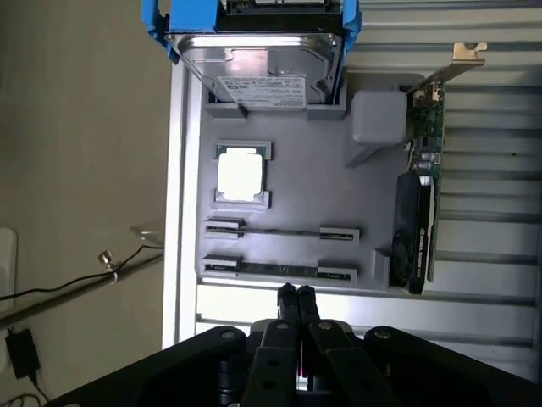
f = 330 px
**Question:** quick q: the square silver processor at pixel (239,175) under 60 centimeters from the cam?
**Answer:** yes

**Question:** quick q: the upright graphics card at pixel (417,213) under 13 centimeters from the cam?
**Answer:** no

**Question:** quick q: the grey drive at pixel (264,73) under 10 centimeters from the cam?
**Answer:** no

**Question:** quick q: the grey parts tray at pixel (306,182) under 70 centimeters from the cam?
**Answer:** yes

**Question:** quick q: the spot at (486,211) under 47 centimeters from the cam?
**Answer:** yes

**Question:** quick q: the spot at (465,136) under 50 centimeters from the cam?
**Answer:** yes

